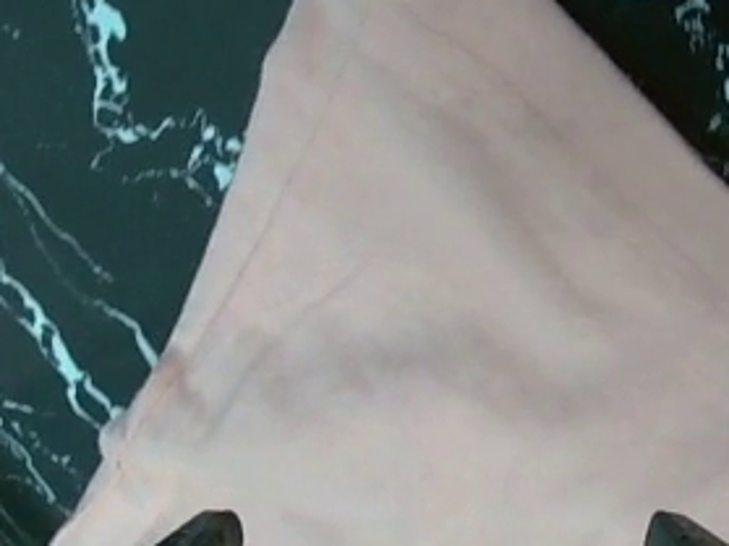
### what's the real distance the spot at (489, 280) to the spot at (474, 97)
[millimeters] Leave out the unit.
38

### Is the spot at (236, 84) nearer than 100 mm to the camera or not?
no

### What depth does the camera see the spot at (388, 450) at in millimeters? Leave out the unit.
257

